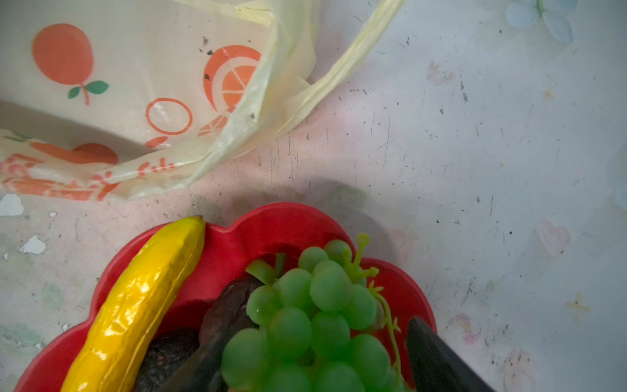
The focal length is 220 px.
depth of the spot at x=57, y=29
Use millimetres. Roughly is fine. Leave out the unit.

189

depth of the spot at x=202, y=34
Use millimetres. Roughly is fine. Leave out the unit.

204

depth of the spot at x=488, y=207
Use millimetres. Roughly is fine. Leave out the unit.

222

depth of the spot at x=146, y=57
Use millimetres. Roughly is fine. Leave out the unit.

196

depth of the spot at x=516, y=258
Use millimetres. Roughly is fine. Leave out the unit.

219

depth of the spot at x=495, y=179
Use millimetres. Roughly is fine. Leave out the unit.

226

